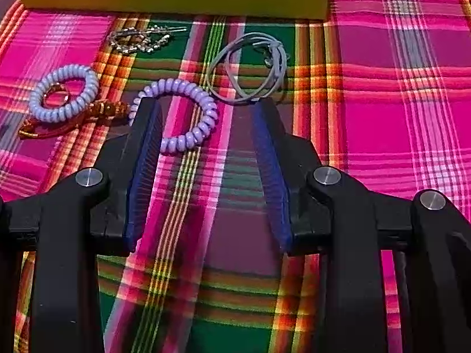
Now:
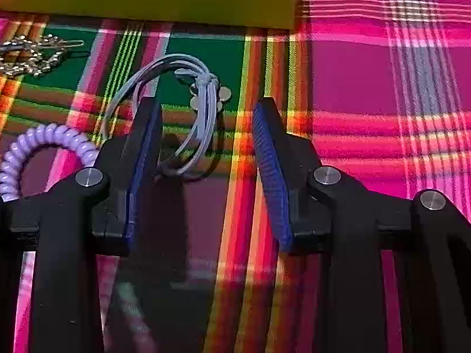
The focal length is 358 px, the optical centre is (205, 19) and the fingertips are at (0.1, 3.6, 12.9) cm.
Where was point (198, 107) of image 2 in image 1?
[272, 62]
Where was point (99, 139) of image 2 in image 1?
[205, 87]
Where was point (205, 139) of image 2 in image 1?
[279, 79]
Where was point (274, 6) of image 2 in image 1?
[315, 2]
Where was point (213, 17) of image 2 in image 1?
[273, 12]
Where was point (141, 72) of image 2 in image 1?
[229, 45]
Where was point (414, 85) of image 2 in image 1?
[405, 51]
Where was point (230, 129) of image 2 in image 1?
[291, 76]
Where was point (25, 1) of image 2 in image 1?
[129, 2]
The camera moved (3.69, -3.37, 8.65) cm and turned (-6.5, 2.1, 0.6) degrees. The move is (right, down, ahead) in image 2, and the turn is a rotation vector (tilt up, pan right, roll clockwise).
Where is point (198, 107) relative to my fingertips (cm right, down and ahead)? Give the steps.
Match in image 1: (272, 62)
Lens distortion: small
Without the rotation = (272, 62) rotated by (6.5, -2.1, -0.6) degrees = (258, 20)
Parallax in y = 20 − 107 = -87 px
Pixels from centre = 20 − 19 = 1 px
Depth = (focal length × move down − pixels from centre × move ahead) / parallax = (358 × (-3.37) − 1 × 8.65) / (-87) = (-1206.46 − 8.65) / (-87) = -1215.11 / (-87) = 14.0 cm
Right of the camera = (x − centre x) × depth / focal length = (198 − 205) × 14.0 / 358 = -0.3 cm
Down from the camera = (y − centre y) × depth / focal length = (107 − 19) × 14.0 / 358 = 3.4 cm
From the fingertips = (right, down, depth) − fingertips = (-0.3, 3.4, 14.0) − (0.1, 3.6, 12.9) = (-0.4, -0.2, 1.1) cm
Would closing now pinch that exact spot? maybe
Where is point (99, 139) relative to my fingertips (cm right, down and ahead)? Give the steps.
Match in image 1: (205, 87)
Lens distortion: too large to triangulate
Estimated depth ≈ 14.3 cm
Right of the camera ≈ -4.5 cm
Down from the camera ≈ 5.2 cm
From the fingertips = (right, down, depth) − fingertips = (-4.5, 5.2, 14.3) − (0.1, 3.6, 12.9) = (-4.6, 1.6, 1.4) cm
Would closing now pinch that exact spot? no
